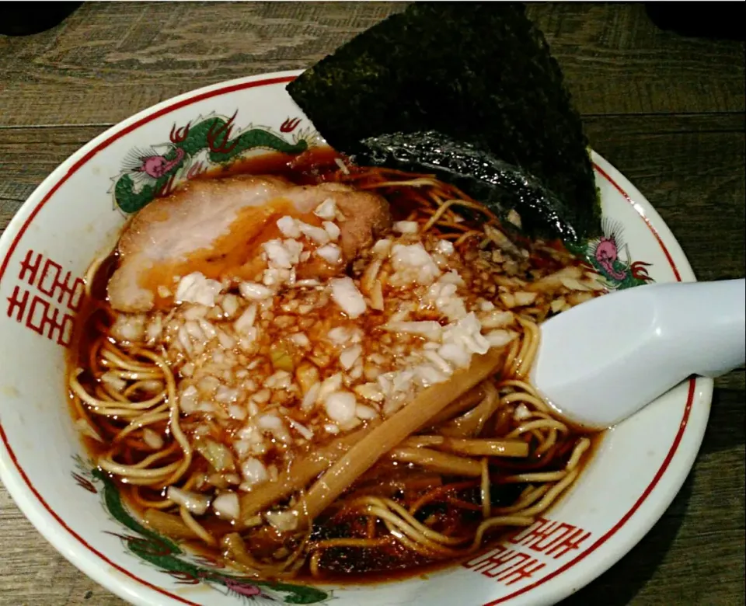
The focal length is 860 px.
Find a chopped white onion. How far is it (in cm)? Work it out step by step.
Position in the image: (197, 290)
Edge pixels: (176, 289), (221, 290)
Span in the image = √((221 − 176)² + (290 − 289)²) = 45 px
True span ≈ 1.3 cm
Distance = focal length × true span / span in the image = 860 × 1.3 / 45 = 24.8 cm
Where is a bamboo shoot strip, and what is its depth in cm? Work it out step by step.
Position in the image: (393, 434)
Edge pixels: (295, 513), (502, 349)
Span in the image = √((502 − 295)² + (513 − 349)²) = 264 px
True span ≈ 7.1 cm
Distance = focal length × true span / span in the image = 860 × 7.1 / 264 = 23.1 cm
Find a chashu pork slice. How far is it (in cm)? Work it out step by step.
Position in the image: (229, 234)
Edge pixels: (120, 259), (383, 199)
Span in the image = √((383 − 120)² + (259 − 199)²) = 270 px
True span ≈ 8.1 cm
Distance = focal length × true span / span in the image = 860 × 8.1 / 270 = 25.8 cm
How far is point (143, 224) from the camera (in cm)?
25.4
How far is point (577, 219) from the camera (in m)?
0.266
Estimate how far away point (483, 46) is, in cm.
26.1
